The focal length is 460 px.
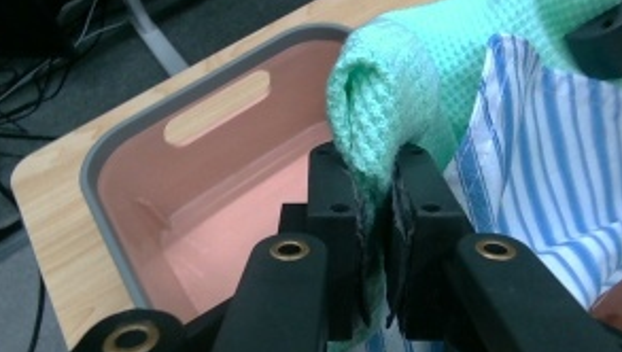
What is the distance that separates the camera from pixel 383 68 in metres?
0.098

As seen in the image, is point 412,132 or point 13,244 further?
point 13,244

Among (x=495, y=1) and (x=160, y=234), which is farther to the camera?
(x=160, y=234)

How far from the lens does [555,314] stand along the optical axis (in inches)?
2.31

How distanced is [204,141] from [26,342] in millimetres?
991

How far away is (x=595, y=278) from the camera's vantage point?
120mm

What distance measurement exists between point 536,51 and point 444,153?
0.044 metres

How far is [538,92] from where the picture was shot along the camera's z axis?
0.139m

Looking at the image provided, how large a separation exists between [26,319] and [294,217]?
1222 millimetres

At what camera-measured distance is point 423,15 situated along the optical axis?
0.442 feet

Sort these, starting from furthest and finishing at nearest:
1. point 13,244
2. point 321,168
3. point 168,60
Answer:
point 168,60 > point 13,244 > point 321,168

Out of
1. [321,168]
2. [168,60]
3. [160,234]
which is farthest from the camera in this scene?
[168,60]

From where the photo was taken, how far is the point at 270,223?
32.6 cm

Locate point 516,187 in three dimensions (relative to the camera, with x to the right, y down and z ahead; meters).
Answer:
(0.060, 0.003, 0.132)

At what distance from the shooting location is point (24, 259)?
3.879 feet

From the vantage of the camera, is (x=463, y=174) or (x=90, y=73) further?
(x=90, y=73)

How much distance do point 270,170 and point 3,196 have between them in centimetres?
128.6

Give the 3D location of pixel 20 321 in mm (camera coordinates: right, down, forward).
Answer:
(-668, 336, 1080)

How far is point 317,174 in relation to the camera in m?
0.099

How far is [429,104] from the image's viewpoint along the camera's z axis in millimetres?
120

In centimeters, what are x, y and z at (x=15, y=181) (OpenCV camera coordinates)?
(-25.2, 0.5, 40.4)

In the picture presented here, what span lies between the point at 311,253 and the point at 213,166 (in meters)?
0.276

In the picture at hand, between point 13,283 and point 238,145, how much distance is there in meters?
1.081
